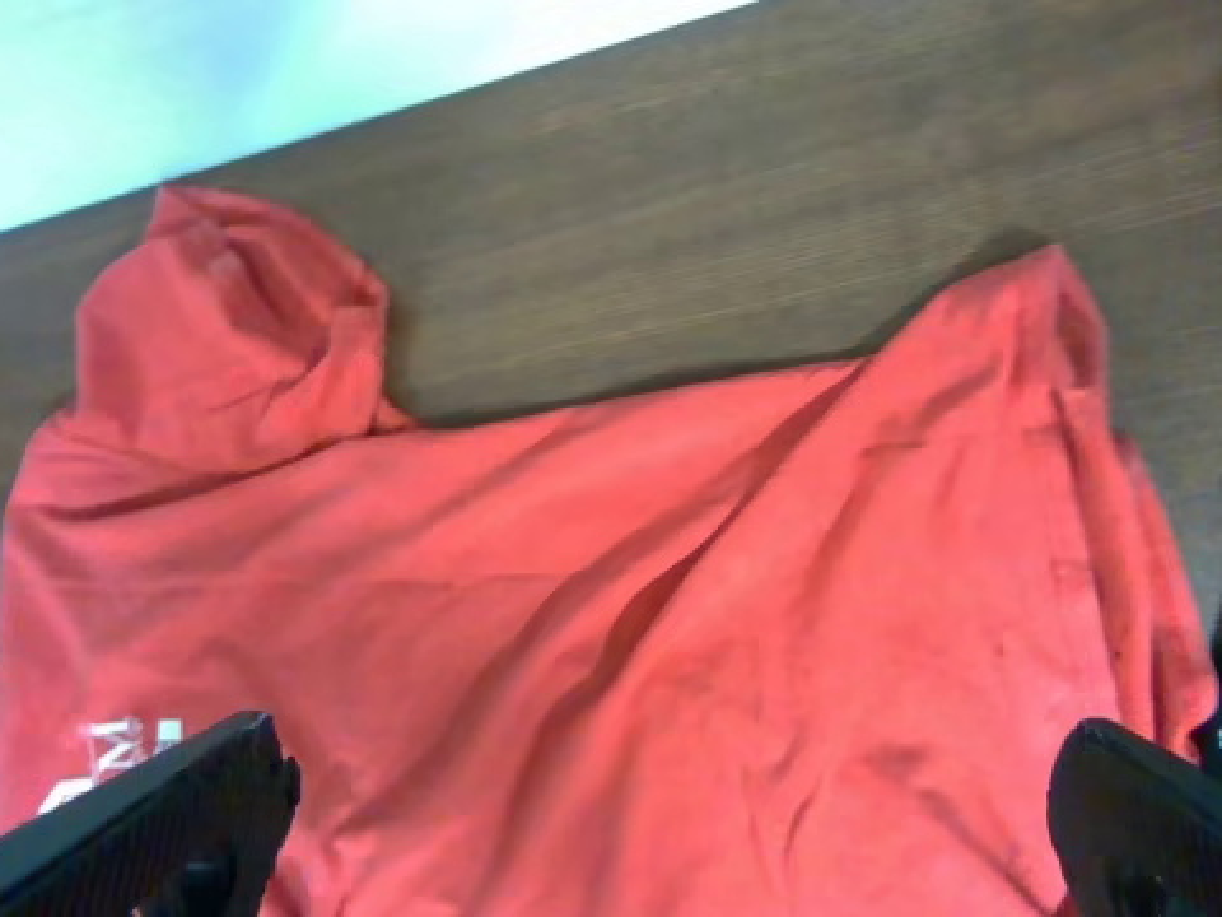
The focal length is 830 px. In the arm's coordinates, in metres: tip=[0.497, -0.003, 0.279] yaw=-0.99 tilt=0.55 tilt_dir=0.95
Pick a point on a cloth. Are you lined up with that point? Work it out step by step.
Cloth: pixel (681, 645)
Where the gripper would land: (808, 586)
Gap right in the picture ≈ -0.058 m
Gap up in the picture ≈ -0.028 m
Picture right, in the arm's axes = (cos(yaw), sin(yaw)) = (cos(-0.99), sin(-0.99)) = (0.549, -0.836)
Picture up, in the arm's axes = (-sin(yaw), cos(yaw)) = (0.836, 0.549)
Move = gap right * picture right + gap up * picture up = -0.058 * (0.549, -0.836) + (-0.028) * (0.836, 0.549) = (-0.055, 0.033) m
New position = tip + move = (0.497, -0.003) + (-0.055, 0.033) = (0.442, 0.030) m
Length of the move = sqrt((-0.055)^2 + 0.033^2) = 0.064 m
Lined up (within 0.02 m)? 0.064 >= 0.02, so no
